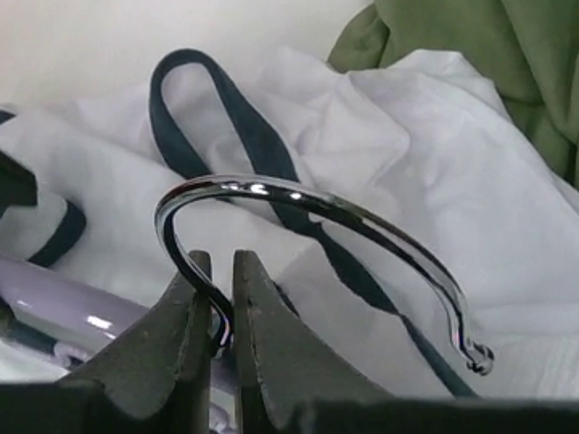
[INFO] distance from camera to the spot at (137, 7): 371 mm
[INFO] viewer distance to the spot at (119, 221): 272 mm
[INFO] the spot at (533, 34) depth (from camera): 272 mm
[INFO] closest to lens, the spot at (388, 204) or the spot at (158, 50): the spot at (388, 204)
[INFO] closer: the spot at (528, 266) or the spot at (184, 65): the spot at (528, 266)
